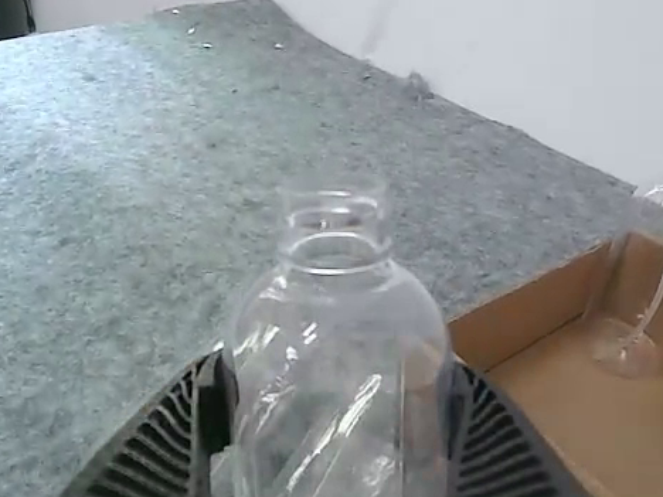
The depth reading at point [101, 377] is 12.5 inches.
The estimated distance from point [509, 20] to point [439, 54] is 3.4 inches.
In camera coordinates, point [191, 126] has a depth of 20.3 inches.
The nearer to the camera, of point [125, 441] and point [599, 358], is point [125, 441].
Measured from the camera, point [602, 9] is 19.8 inches away.
